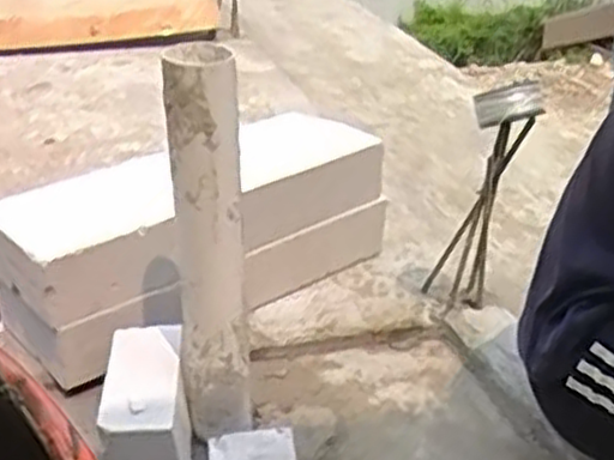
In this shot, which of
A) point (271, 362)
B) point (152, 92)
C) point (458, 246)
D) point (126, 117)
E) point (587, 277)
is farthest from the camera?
point (152, 92)

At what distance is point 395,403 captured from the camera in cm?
122.4

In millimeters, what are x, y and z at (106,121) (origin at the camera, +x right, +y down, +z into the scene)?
(-492, -266, 2136)

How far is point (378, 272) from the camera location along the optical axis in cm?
148.3

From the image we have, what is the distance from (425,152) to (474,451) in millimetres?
1037

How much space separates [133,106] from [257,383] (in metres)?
1.181

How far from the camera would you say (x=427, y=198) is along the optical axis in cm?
184.4

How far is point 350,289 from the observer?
56.63 inches

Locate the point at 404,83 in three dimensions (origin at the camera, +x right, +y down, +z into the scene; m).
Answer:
(0.299, -0.451, 2.724)

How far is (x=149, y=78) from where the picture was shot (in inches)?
96.33

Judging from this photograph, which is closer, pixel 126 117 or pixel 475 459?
pixel 475 459

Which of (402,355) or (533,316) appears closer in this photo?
(533,316)

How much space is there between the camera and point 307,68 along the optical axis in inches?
103.32

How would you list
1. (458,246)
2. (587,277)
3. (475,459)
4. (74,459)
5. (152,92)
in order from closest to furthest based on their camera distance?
(74,459), (587,277), (475,459), (458,246), (152,92)

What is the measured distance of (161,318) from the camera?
3.840 feet

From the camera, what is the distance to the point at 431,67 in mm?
2716

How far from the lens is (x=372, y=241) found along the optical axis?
5.020 feet

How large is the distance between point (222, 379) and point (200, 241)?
185 millimetres

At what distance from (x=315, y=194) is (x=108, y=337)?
0.501m

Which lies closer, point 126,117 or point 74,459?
point 74,459

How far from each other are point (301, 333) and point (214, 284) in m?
0.346

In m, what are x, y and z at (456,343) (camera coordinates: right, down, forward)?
(0.221, 0.168, 1.317)

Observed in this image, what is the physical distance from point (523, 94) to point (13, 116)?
1367 millimetres
